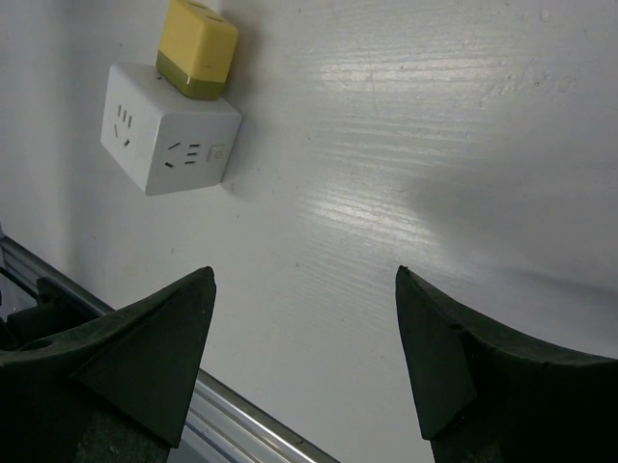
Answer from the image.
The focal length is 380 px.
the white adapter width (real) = 81 millimeters
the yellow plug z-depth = 209 millimeters
